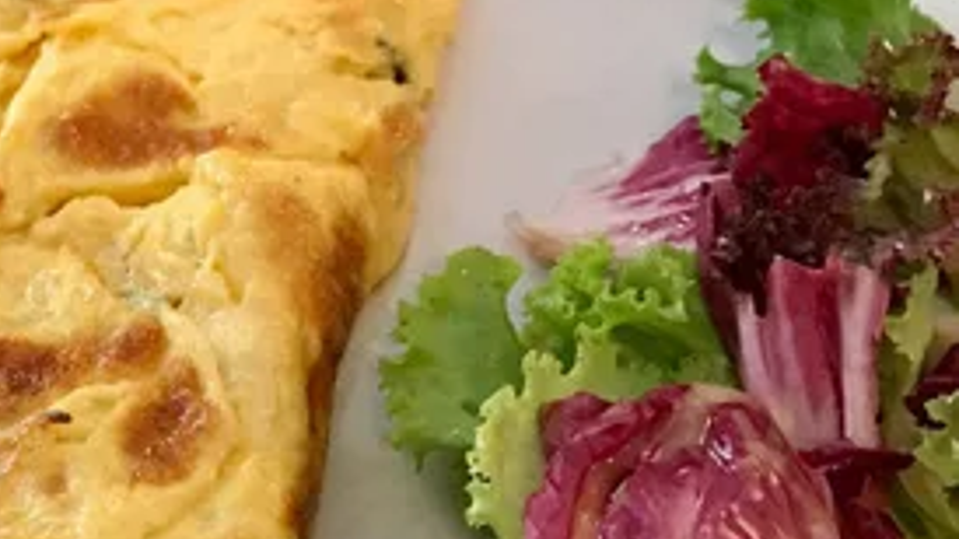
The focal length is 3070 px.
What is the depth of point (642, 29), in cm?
53.1
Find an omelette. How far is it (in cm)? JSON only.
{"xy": [19, 530], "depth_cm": 44.3}
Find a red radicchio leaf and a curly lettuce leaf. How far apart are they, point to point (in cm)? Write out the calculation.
Red radicchio leaf: at (785, 187), depth ≈ 47.3 cm
Curly lettuce leaf: at (824, 12), depth ≈ 49.9 cm
Gap in the image plane ≈ 3.1 cm
Depth gap = 49.9 - 47.3 = 2.6 cm
Straight-line distance = √(gap in the image plane² + depth gap²) = √(3.1² + 2.6²) = 4.0 cm
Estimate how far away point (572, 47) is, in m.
0.53
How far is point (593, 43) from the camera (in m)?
0.53
